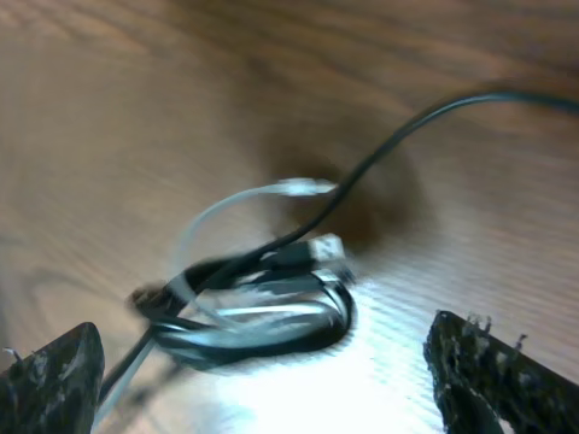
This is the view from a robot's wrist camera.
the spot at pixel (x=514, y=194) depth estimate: 18.1 cm
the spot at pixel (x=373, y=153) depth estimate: 20.4 cm
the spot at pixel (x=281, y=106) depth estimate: 22.4 cm
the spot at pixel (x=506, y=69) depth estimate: 18.0 cm
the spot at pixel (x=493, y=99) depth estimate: 18.2 cm
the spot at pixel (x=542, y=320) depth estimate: 17.9 cm
